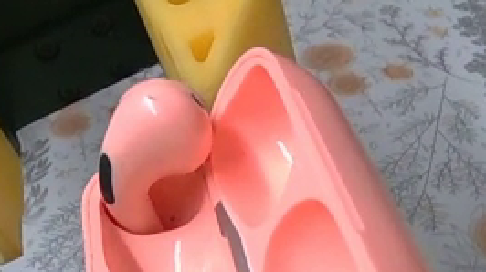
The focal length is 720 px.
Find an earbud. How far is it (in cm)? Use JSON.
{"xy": [158, 136], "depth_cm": 9.7}
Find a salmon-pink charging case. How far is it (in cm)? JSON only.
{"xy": [287, 240], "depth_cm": 8.3}
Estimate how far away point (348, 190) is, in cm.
7.3
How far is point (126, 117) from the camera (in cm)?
9.9
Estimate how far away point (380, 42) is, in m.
0.555
